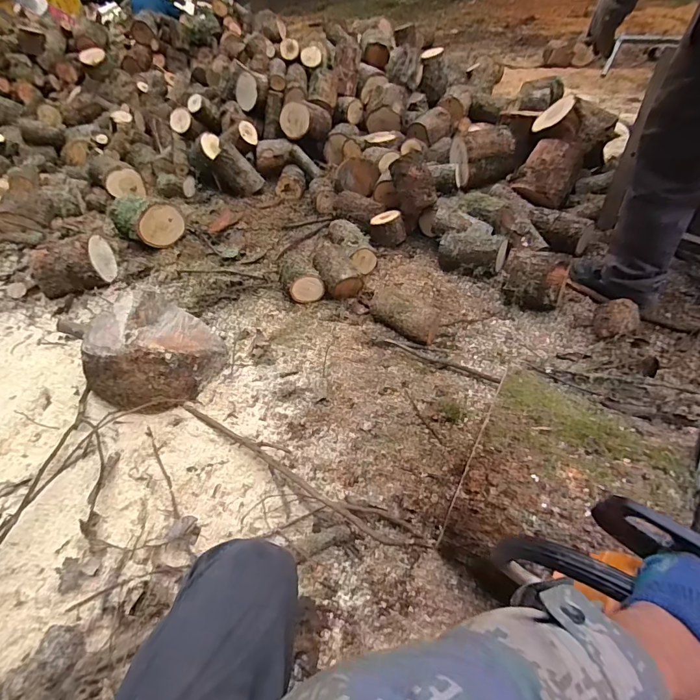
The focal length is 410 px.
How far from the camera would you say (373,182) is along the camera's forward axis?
1858 millimetres

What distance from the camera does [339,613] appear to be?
0.753 metres

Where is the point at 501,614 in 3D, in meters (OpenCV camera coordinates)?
(0.099, 0.173, 0.266)

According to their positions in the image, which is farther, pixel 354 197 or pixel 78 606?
pixel 354 197

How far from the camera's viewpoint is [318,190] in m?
2.026

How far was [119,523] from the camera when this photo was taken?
0.909m

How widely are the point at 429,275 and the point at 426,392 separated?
60.2cm

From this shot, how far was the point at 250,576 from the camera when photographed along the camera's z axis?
0.514m

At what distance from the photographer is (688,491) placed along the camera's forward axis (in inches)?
22.04

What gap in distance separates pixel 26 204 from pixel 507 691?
2.631 m

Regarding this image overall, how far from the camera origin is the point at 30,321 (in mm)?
1547

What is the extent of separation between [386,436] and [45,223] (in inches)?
82.36

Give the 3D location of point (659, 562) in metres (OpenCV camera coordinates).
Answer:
(0.274, 0.188, 0.360)

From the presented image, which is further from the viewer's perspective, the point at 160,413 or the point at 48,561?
the point at 160,413

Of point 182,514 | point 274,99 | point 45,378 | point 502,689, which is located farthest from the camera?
point 274,99

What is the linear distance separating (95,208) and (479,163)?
6.983 ft

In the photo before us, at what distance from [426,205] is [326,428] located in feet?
3.580

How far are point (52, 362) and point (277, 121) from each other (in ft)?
6.042

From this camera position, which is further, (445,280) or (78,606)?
(445,280)

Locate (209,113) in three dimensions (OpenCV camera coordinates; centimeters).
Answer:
(-85.9, -144.2, 248.5)

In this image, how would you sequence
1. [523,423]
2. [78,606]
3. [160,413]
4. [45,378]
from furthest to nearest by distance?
[45,378] → [160,413] → [78,606] → [523,423]

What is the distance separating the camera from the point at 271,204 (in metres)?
2.196

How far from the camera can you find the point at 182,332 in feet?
3.947
